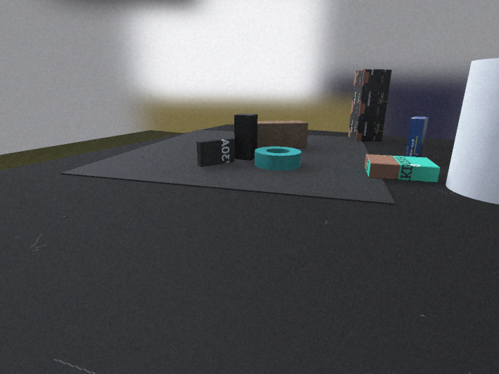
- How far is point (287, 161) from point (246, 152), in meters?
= 0.075
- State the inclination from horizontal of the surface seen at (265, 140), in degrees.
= 90
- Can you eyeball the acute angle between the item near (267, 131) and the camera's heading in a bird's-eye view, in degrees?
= 77
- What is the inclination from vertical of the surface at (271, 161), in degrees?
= 0
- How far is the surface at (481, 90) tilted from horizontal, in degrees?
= 90
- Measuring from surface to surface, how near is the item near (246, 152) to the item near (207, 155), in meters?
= 0.011
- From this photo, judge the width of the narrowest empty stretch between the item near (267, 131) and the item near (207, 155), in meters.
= 0.080
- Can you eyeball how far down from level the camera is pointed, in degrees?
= 18
